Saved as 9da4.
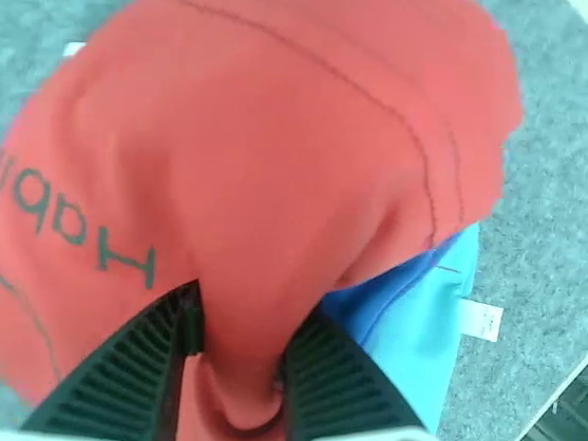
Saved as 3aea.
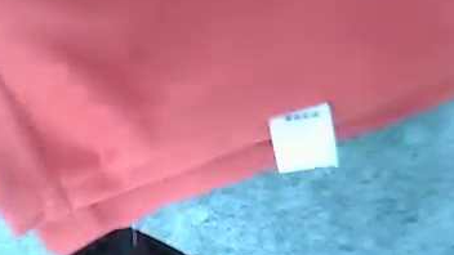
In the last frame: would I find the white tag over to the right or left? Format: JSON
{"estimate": "right"}
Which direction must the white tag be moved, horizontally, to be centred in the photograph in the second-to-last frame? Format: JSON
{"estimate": "left"}
